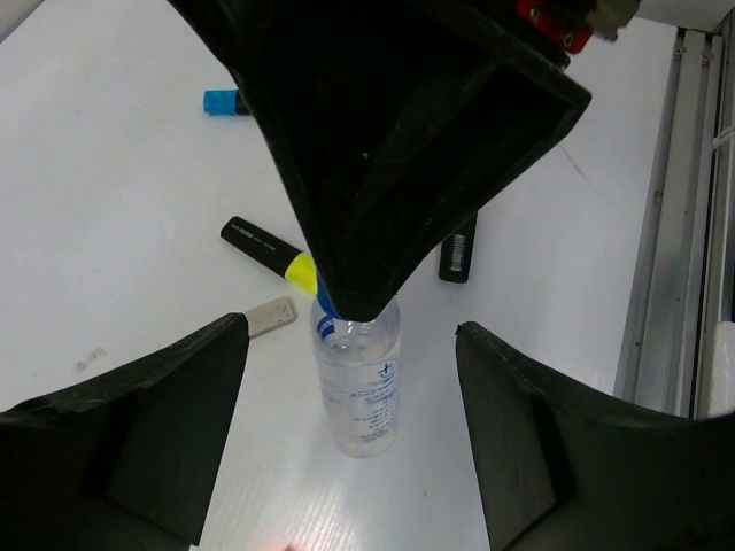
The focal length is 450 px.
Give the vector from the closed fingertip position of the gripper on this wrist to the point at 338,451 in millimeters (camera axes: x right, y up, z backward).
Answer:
(-15, -106, -171)

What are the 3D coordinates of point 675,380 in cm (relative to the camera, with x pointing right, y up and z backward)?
(23.4, -7.7, -33.9)

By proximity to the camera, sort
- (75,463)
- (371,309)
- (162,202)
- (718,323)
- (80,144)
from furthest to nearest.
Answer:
(80,144) → (162,202) → (718,323) → (371,309) → (75,463)

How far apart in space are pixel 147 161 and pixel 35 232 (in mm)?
116

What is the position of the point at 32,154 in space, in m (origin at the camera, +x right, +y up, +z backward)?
(-0.328, 0.122, -0.436)

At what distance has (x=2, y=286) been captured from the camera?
37.8 centimetres

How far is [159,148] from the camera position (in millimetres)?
436

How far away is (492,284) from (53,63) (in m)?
0.519

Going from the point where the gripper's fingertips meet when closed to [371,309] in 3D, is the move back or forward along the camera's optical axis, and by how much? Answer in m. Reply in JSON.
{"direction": "back", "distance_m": 0.024}

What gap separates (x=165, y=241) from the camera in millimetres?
393

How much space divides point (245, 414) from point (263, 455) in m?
0.032

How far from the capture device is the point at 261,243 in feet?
1.229

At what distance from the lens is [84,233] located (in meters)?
0.399

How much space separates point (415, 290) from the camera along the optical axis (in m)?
0.370

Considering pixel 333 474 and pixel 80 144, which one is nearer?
pixel 333 474

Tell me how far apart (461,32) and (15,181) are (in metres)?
0.497

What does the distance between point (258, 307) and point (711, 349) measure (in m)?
0.352

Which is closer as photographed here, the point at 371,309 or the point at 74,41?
the point at 371,309

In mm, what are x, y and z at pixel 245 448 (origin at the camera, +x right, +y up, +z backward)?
(-88, -121, -322)

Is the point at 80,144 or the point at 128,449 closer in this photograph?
the point at 128,449

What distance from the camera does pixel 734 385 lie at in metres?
0.328

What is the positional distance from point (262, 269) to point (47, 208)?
21.5cm

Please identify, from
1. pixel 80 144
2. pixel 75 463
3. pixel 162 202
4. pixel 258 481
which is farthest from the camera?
pixel 80 144

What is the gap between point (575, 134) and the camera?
435 mm

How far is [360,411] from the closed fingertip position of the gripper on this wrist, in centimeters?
4.0

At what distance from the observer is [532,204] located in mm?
402

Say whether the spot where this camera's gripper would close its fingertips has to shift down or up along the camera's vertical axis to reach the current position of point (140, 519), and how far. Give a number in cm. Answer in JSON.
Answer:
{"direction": "down", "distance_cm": 2.9}
